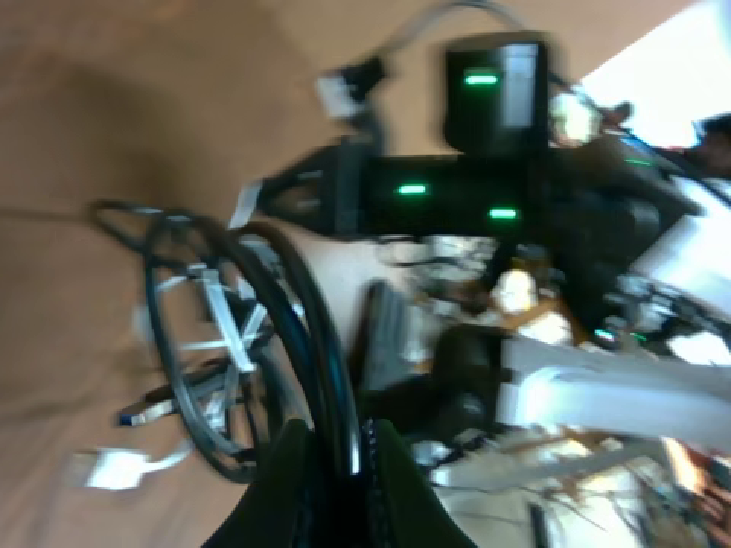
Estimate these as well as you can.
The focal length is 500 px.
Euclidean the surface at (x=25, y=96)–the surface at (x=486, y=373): 427 millimeters
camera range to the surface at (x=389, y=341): 576 millimeters
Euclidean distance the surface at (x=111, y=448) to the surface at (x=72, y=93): 306 millimeters
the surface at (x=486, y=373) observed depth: 386 millimeters
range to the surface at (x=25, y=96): 382 millimeters
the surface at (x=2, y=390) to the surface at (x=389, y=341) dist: 382 millimeters
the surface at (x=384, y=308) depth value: 607 millimeters
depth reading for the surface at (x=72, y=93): 419 millimeters
